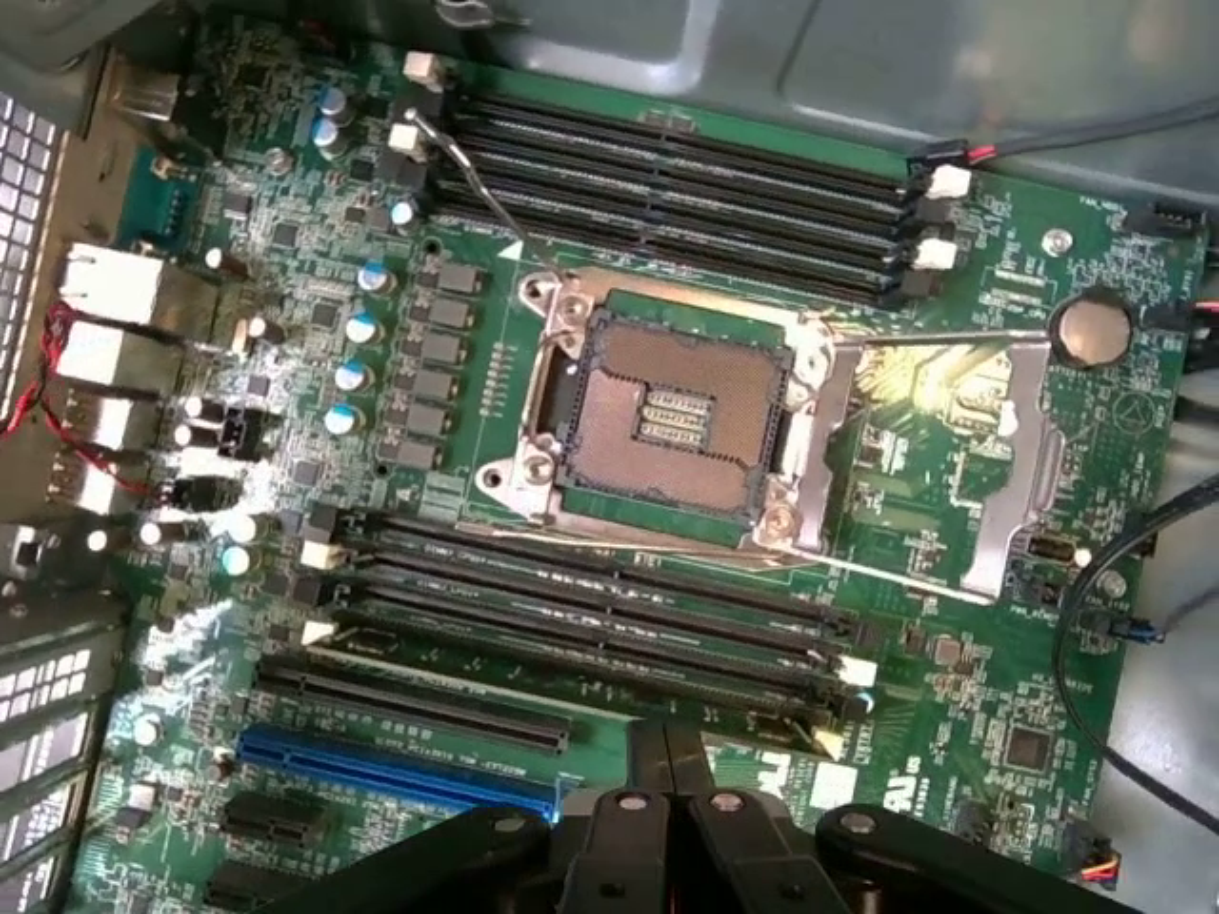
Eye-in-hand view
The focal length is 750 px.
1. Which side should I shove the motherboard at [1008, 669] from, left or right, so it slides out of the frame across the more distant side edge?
Right.
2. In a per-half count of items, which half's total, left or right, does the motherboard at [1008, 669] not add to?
Left.
